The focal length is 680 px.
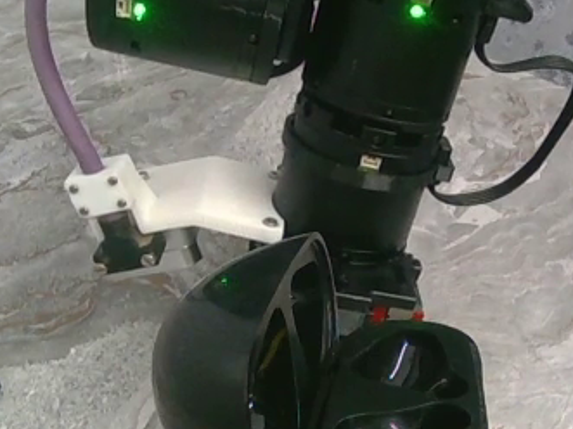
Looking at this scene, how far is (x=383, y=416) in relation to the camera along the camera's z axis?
0.075m

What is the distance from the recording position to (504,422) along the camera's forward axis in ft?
1.096

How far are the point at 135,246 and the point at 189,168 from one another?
4.0 centimetres

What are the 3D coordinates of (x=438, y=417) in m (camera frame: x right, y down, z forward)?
(0.017, 0.023, 0.076)

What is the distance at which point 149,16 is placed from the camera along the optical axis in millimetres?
216

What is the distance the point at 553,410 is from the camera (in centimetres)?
34.2

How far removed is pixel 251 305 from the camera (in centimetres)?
7.2

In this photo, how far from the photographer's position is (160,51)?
22.6 cm

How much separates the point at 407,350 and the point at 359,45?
0.152m

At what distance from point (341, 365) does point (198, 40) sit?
0.159 metres

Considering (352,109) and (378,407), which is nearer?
(378,407)

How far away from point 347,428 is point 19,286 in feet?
1.079

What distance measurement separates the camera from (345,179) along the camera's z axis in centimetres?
24.2

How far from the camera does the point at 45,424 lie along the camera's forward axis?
314mm

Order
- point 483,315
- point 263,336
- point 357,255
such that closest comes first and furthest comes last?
point 263,336, point 357,255, point 483,315

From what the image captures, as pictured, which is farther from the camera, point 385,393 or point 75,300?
point 75,300

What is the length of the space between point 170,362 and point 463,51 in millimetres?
187

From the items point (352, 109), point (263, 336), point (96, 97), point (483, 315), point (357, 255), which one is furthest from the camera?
point (96, 97)

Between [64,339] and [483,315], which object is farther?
[483,315]

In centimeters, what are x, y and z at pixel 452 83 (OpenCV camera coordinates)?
(5.8, -4.6, 23.4)

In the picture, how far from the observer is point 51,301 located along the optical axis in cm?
36.4

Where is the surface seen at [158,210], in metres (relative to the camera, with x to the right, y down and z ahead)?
(-0.046, -0.001, 0.259)

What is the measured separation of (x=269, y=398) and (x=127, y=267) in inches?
8.11
